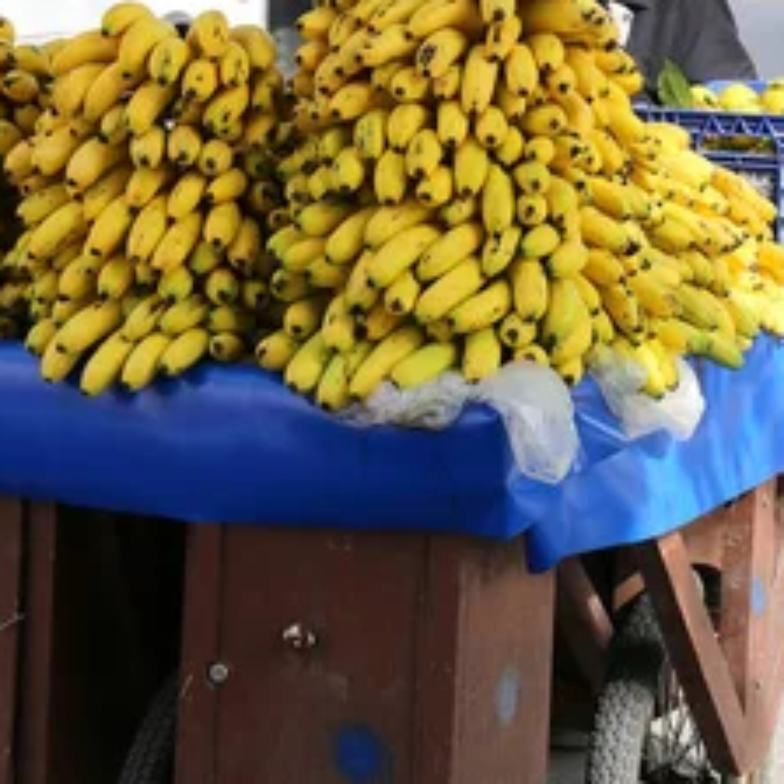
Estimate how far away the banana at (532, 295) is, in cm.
376.8
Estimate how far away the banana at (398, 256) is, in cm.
374.6
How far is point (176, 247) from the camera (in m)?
3.895
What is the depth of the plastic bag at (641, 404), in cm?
388.8
